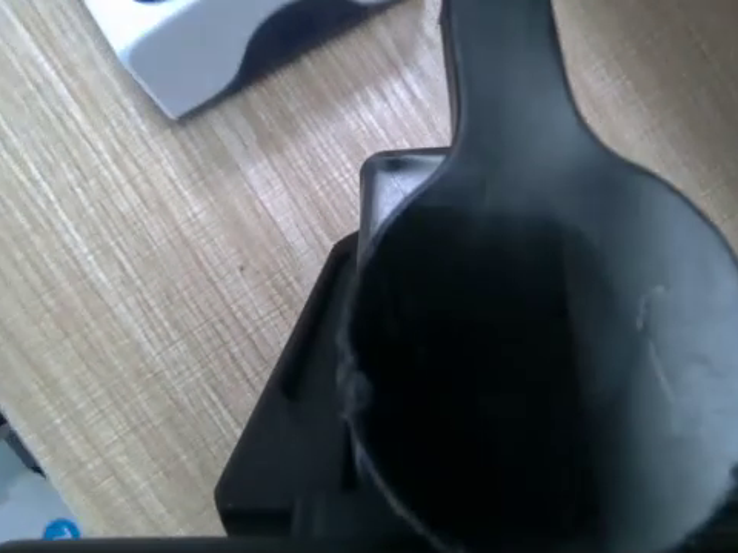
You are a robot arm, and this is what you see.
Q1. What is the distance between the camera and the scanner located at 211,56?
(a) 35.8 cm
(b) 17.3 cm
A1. (b) 17.3 cm

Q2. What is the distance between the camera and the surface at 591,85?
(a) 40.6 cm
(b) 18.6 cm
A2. (b) 18.6 cm

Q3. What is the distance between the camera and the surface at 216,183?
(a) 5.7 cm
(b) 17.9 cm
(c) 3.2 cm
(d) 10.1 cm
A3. (b) 17.9 cm

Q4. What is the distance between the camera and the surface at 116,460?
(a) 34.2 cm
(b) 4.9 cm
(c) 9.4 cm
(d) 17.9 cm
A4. (d) 17.9 cm

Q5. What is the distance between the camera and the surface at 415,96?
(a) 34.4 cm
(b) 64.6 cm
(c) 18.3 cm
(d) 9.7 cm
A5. (c) 18.3 cm

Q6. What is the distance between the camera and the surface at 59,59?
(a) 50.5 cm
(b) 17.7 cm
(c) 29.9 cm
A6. (b) 17.7 cm

